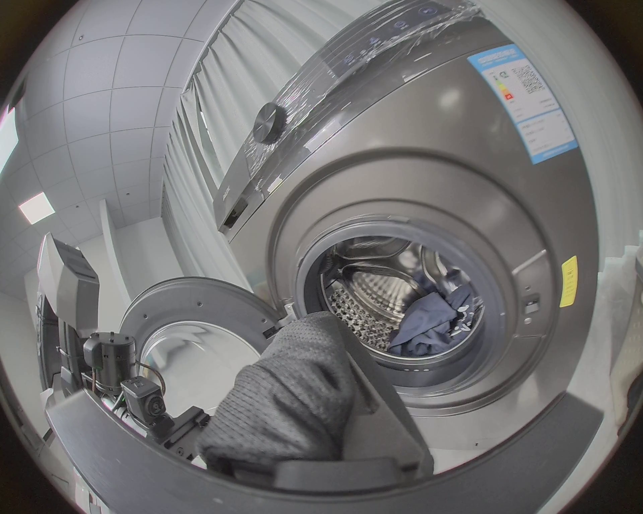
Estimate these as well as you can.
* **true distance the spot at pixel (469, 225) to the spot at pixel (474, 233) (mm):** 9
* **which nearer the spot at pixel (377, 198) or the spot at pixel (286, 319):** spot at pixel (377, 198)
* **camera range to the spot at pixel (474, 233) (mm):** 130
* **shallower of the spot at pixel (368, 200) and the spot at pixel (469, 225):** spot at pixel (469, 225)
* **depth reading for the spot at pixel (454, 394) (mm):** 185
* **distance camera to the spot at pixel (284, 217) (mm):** 263
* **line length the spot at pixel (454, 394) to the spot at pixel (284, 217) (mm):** 393
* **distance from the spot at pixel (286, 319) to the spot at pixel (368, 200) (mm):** 277
